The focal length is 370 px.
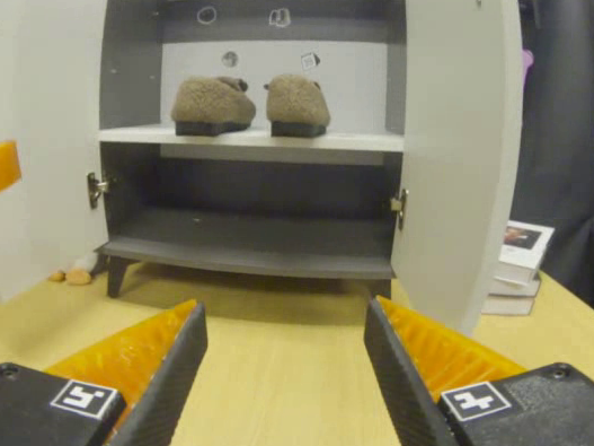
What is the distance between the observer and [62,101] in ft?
1.252

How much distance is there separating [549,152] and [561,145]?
53mm

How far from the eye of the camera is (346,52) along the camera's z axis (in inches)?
25.60

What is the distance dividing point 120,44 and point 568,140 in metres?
1.186

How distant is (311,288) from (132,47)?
1.988 ft

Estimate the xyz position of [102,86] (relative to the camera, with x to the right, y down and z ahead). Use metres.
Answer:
(-0.313, -0.234, 0.474)

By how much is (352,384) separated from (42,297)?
1.765 ft

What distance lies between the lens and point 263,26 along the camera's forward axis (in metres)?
0.640

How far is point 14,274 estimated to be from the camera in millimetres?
321

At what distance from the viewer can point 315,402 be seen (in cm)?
38.0

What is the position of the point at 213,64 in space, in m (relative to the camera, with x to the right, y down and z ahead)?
(-0.178, -0.374, 0.680)

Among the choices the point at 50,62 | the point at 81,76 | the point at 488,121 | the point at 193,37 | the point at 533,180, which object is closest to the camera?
the point at 488,121

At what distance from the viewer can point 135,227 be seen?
60.4cm

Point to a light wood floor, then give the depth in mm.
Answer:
[260, 393], 392 mm

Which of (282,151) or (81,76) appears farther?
(282,151)

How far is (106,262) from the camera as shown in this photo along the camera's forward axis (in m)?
0.666

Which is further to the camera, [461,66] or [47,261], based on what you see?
[47,261]

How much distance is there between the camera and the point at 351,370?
0.437 m
